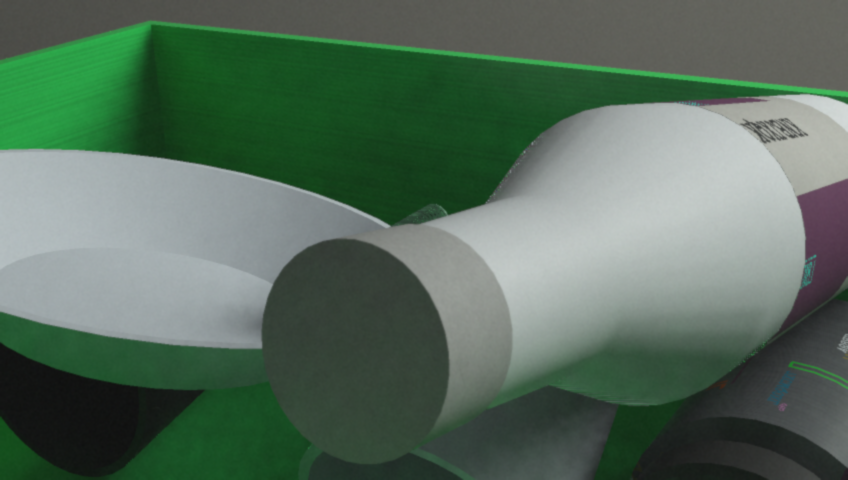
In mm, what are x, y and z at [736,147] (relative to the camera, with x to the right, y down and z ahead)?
(60, -18, 222)

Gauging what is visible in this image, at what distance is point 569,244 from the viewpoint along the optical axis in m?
0.18

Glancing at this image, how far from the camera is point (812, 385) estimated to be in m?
0.29

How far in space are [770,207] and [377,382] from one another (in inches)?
3.97

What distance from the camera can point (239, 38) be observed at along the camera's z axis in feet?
1.55

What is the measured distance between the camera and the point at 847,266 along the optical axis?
0.28 meters

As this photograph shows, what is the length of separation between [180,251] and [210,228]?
1.4 centimetres

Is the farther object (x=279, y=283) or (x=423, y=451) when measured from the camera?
(x=423, y=451)

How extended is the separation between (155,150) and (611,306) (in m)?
0.36

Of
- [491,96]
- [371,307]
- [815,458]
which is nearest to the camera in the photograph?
[371,307]

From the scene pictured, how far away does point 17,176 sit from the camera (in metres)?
0.35

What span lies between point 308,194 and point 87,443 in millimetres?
115

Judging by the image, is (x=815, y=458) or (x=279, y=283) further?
(x=815, y=458)

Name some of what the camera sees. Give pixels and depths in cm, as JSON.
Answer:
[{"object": "bottle", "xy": [571, 274], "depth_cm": 17.6}]

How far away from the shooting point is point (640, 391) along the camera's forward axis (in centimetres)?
21.6

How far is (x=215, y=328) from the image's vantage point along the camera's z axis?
1.018 ft

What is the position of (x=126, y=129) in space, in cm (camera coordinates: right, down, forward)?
(-12.6, -4.7, 49.5)

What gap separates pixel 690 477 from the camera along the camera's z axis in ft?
0.88
